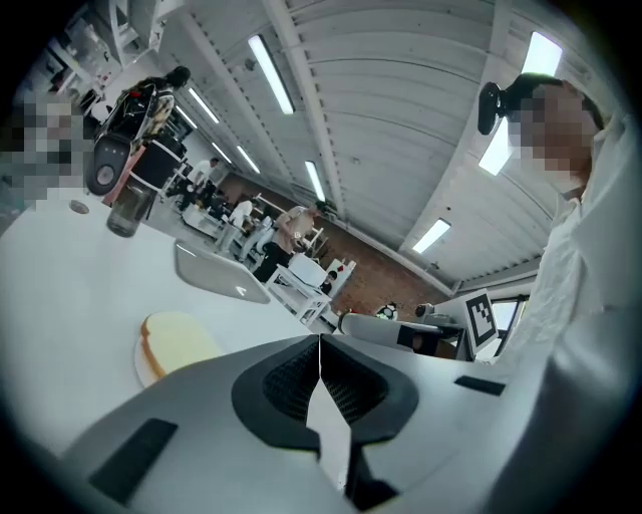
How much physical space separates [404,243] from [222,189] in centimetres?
682.1

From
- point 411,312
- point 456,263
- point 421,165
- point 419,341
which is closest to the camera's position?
point 419,341

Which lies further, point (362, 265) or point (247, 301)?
point (362, 265)

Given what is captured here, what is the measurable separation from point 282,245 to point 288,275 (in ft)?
1.94

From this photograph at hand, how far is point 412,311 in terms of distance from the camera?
3527 millimetres

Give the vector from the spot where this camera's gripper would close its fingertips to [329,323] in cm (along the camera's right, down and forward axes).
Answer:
(25.5, 175.1, 391.6)

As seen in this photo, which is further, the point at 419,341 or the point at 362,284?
the point at 362,284

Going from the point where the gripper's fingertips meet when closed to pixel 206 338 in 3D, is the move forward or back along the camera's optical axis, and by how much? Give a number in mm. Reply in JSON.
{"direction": "forward", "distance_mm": 78}

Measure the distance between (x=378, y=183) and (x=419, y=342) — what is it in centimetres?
300.7

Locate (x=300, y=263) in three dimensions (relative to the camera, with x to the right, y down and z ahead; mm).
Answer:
(-231, 55, 1777)

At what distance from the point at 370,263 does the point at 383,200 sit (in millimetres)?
1855

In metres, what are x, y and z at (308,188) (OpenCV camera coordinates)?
(-0.358, -2.185, 4.437)

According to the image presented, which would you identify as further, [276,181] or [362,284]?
[276,181]

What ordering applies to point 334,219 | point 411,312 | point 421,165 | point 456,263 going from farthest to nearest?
point 334,219, point 411,312, point 456,263, point 421,165

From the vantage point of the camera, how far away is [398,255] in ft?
12.23

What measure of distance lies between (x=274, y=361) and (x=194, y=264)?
19.40 inches

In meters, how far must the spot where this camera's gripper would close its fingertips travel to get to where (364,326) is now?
0.05

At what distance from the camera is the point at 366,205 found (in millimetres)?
3438

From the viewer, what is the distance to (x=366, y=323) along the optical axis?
144mm

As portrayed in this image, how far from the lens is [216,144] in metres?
4.14

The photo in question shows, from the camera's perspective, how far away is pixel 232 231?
3.06 m

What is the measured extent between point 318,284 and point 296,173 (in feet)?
12.13

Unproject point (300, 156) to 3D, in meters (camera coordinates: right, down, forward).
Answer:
(-0.476, -2.502, 3.271)

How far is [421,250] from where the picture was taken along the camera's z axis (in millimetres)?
2673

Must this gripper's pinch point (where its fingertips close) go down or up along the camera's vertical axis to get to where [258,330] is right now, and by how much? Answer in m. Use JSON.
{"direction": "down", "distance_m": 0.143}

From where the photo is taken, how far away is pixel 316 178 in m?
3.03

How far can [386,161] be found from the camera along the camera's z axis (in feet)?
6.55
